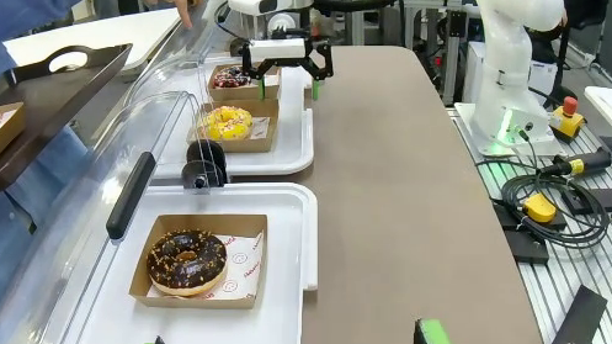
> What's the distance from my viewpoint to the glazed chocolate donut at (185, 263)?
0.499 meters from the camera.
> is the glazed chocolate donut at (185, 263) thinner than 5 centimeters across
No
